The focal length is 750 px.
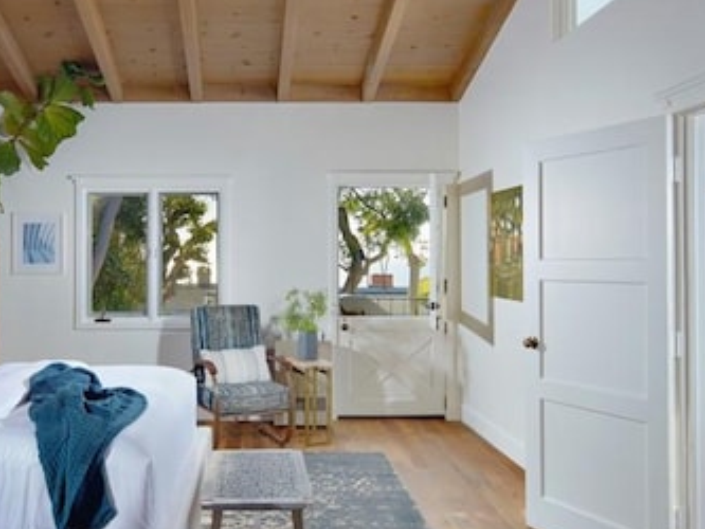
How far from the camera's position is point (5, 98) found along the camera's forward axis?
17.0 feet

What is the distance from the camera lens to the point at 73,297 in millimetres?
5854

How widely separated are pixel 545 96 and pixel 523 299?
1.20m

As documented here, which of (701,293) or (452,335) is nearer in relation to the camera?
(701,293)

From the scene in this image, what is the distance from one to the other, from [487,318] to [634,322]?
6.92ft

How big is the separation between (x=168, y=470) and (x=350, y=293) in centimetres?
368

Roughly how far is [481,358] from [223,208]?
2.32 metres

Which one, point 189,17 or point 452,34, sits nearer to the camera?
point 189,17

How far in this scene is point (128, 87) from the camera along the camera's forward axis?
5.83m

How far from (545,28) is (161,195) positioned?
315 cm

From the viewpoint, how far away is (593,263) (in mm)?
3614

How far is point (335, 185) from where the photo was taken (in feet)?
20.2

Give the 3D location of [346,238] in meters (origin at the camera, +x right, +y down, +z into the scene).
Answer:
(-0.07, -0.22, 6.29)

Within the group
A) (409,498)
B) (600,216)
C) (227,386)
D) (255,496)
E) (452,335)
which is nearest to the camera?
(255,496)

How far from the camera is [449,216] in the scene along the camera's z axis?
6.27 meters

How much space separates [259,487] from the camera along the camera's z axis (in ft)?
9.55

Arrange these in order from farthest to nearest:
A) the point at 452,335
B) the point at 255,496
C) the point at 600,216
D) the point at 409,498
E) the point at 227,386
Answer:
the point at 452,335 > the point at 227,386 > the point at 409,498 > the point at 600,216 > the point at 255,496

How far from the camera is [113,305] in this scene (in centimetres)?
600

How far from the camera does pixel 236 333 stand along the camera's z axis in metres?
5.61

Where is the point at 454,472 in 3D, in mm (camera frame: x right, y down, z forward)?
(607, 1285, 4791)

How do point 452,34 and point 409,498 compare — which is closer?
point 409,498

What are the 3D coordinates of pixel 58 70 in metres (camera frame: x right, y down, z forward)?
(-2.29, -1.51, 5.52)

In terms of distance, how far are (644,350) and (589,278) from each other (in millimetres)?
414
